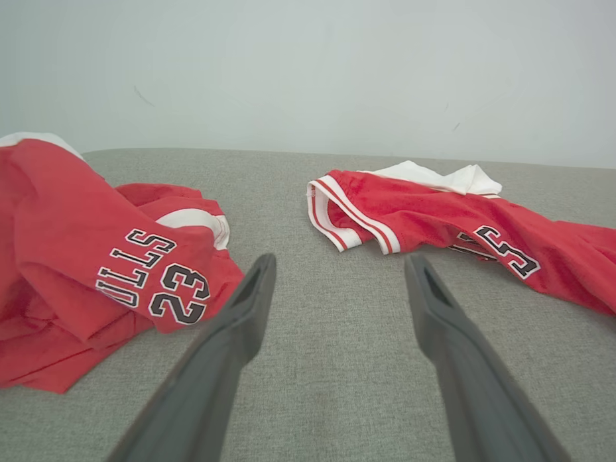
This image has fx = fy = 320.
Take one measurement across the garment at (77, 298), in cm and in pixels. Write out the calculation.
Real size ≈ 14.0 cm
Opposite edges: (77, 154), (77, 379)
Apparent size = 379 - 154 = 225 px
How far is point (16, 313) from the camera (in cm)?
17.6
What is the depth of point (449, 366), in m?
0.070
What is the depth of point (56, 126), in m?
0.548
